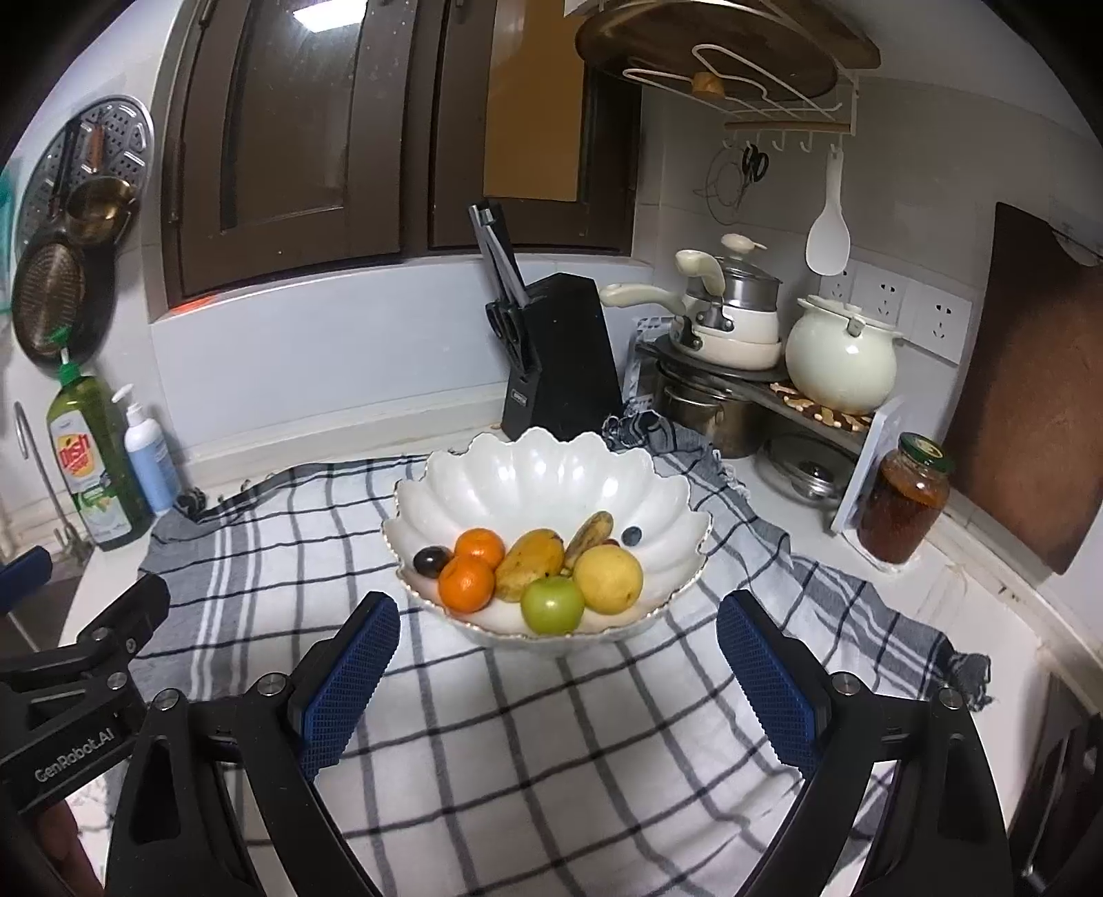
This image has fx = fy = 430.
If the lens is focused on the black knife block at pixel (569, 394), should I tell the photographer to turn the focus nearer or farther to sharpen the round yellow fruit at pixel (606, 574)?
nearer

Sorting items by how far they are from the camera, closest first, does the round yellow fruit at pixel (606, 574) come after the black knife block at pixel (569, 394)?
no

